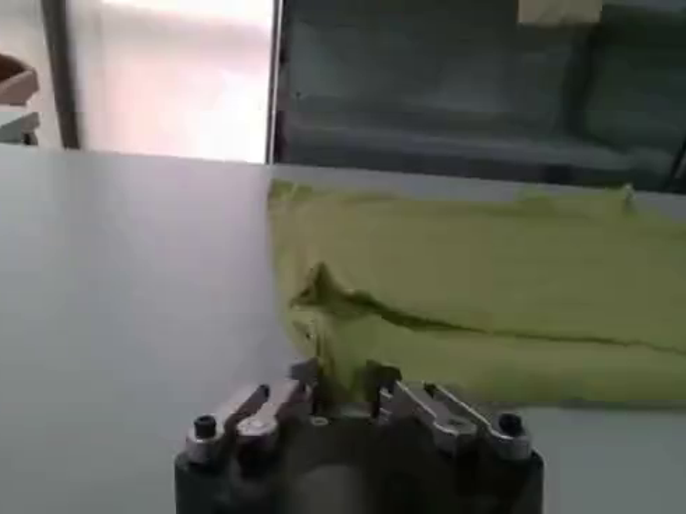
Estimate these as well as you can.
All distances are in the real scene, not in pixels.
Please give distance of point (158, 48) from point (539, 386). -> approximately 62.1 inches
What is the true 3D distance from point (238, 341) to point (433, 190)? -> approximately 13.5 inches
What is the distance between point (39, 426) and point (668, 208), measured point to point? -> approximately 26.2 inches
Checking: how far is point (668, 208) from my camera right now? -> approximately 22.8 inches
Does point (238, 341) sit beyond the 7 inches mark from the camera? -> yep
Compare the depth of point (539, 386) and point (594, 20); which is closer to the camera? -> point (539, 386)
depth of point (39, 426) -> approximately 7.0 inches
